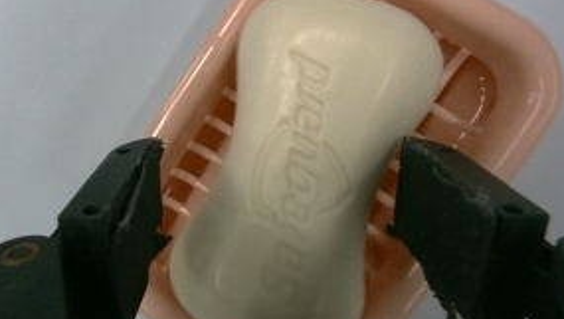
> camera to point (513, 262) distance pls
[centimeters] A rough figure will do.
7 centimeters.
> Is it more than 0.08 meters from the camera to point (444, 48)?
Yes.
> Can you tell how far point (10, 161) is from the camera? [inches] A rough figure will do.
Somewhere near 6 inches.
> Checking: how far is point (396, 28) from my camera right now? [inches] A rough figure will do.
Its depth is about 4 inches.
